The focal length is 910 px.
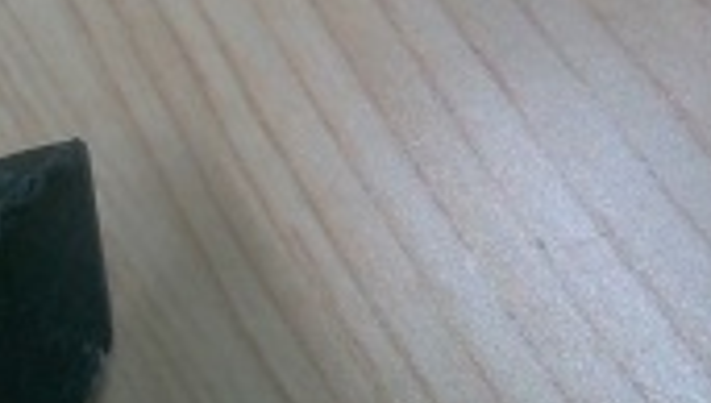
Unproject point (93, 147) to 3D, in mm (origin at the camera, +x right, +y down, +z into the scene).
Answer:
(-30, -7, 110)

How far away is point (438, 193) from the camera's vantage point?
10.2 centimetres

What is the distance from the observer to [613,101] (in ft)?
0.34

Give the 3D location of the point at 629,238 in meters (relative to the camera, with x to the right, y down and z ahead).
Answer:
(0.030, 0.004, 0.097)

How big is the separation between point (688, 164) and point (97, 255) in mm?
63

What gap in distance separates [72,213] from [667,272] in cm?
6.0

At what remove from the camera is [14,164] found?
8.0 centimetres

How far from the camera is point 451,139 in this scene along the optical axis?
0.10 m

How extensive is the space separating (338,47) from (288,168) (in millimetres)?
17

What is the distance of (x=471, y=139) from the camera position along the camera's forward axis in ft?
0.34

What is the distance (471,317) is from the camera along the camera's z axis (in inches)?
3.79

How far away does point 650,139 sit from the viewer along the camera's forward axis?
101 millimetres

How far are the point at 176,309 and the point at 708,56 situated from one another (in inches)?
2.67

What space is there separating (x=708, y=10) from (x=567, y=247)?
36 millimetres

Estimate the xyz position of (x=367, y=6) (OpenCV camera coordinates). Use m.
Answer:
(0.002, -0.025, 0.112)

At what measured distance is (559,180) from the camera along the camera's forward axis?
0.331 feet

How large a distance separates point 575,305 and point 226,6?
0.06 meters

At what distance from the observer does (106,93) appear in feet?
0.37
